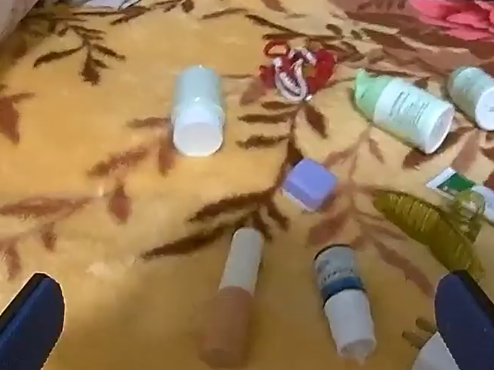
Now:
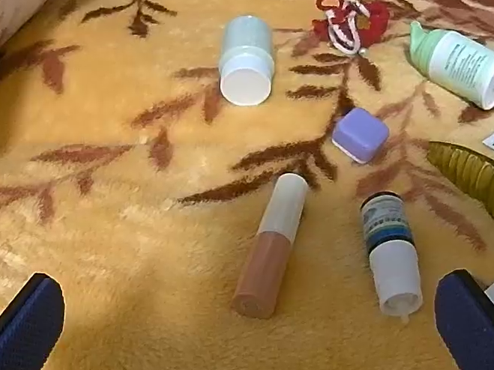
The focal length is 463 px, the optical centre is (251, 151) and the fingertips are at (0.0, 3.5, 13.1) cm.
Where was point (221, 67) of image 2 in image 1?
[174, 119]
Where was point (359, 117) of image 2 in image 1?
[308, 168]
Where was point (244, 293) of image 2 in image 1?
[212, 347]
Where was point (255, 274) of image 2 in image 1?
[221, 328]
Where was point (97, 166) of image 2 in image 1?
[59, 220]
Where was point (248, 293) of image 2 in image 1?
[217, 347]
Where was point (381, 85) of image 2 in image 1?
[327, 132]
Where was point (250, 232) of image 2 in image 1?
[213, 286]
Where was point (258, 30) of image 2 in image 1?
[208, 80]
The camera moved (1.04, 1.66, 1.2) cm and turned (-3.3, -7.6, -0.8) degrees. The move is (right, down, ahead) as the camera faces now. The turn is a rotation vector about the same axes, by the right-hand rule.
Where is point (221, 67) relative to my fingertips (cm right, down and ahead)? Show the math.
Match in image 1: (174, 119)
Lens distortion: small
Without the rotation = (174, 119) rotated by (3.3, 7.6, 0.8) degrees = (236, 92)
Shift in y = 92 - 67 = 25 px
Pixels from centre = 92 - 151 = -59 px
Depth = (focal length * move down - pixels from centre * move ahead) / shift = (463 * 1.66 - (-59) * 1.2) / 25 = (768.58 - (-70.8)) / 25 = 839.38 / 25 = 33.6 cm
Right of the camera = (x - centre x) * depth / focal length = (221 - 251) * 33.6 / 463 = -2.2 cm
Down from the camera = (y - centre y) * depth / focal length = (67 - 151) * 33.6 / 463 = -6.1 cm
From the fingertips = (right, down, depth) - fingertips = (-2.2, -6.1, 33.6) - (0.0, 3.5, 13.1) = (-2.2, -9.6, 20.5) cm
Between the fingers? no
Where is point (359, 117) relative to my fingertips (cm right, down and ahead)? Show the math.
Match in image 1: (308, 168)
Lens distortion: small
Without the rotation = (308, 168) rotated by (3.3, 7.6, 0.8) degrees = (372, 143)
Shift in y = 143 - 117 = 26 px
Pixels from centre = 143 - 151 = -8 px
Depth = (focal length * move down - pixels from centre * move ahead) / shift = (463 * 1.66 - (-8) * 1.2) / 26 = (768.58 - (-9.6)) / 26 = 778.18 / 26 = 29.9 cm
Right of the camera: about 7.2 cm
Down from the camera: about -2.2 cm
From the fingertips = (right, down, depth) - fingertips = (7.2, -2.2, 29.9) - (0.0, 3.5, 13.1) = (7.2, -5.7, 16.8) cm
Between the fingers? no
